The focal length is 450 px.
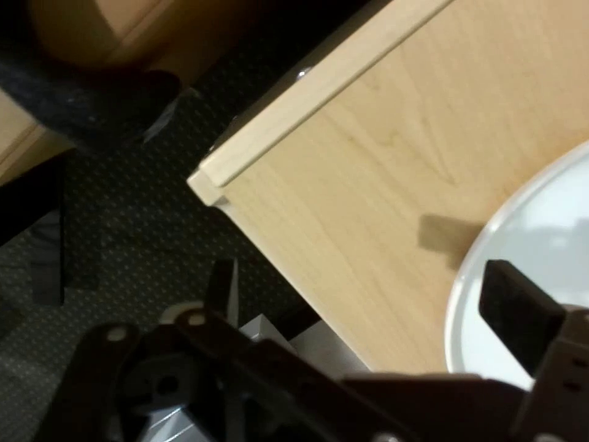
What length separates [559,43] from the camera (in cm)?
23.8

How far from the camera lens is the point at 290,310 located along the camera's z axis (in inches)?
46.42

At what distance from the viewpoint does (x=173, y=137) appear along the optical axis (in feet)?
3.334

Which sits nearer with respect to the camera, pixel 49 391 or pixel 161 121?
pixel 161 121

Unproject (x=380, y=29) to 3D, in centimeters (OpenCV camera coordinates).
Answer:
(4.4, -9.9, 23.6)

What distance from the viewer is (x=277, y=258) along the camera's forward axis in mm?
292

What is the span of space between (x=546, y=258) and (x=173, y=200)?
91.3cm

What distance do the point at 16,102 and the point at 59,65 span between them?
47 mm

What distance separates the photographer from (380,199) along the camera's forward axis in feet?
0.891

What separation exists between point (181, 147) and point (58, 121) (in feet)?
2.456

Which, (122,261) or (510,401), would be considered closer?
(510,401)

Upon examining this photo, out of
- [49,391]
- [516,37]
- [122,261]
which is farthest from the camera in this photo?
[49,391]

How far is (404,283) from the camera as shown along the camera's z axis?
29.3 cm

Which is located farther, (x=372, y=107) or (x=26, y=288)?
(x=26, y=288)

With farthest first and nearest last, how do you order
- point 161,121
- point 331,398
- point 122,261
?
point 122,261
point 161,121
point 331,398

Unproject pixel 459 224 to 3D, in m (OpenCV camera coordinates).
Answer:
(0.100, 0.002, 0.276)

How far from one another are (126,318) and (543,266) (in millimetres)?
1131

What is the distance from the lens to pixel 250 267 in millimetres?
1139

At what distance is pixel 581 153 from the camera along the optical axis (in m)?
0.253

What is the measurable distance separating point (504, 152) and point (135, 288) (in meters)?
1.077

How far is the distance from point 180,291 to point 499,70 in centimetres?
104.7

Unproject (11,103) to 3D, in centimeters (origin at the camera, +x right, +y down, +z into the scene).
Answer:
(-19.0, -7.9, 29.6)

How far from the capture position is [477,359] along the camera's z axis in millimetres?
306
